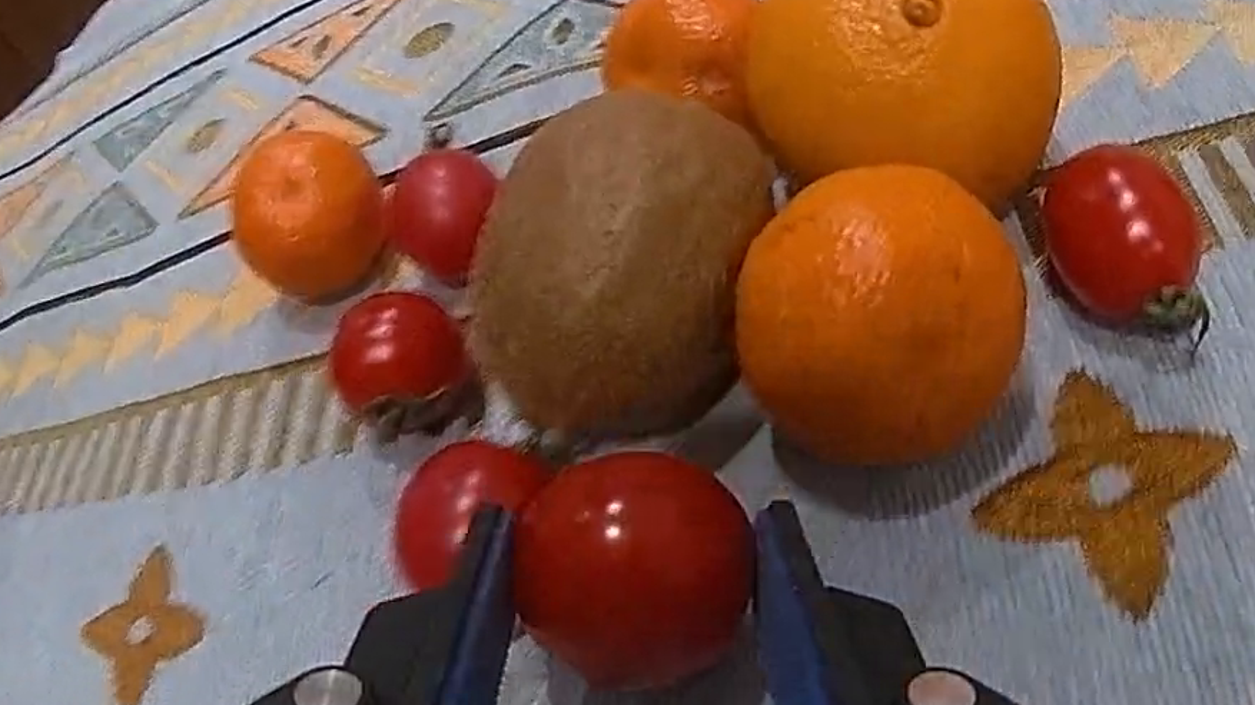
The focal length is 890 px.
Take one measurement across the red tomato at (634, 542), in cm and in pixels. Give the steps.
True span ≈ 3.2 cm
Edges: (634, 452), (634, 687)
Span in pixels = 687 - 452 = 235 px
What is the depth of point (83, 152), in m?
0.35
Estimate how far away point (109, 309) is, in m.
0.26
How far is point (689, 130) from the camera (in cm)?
14.0
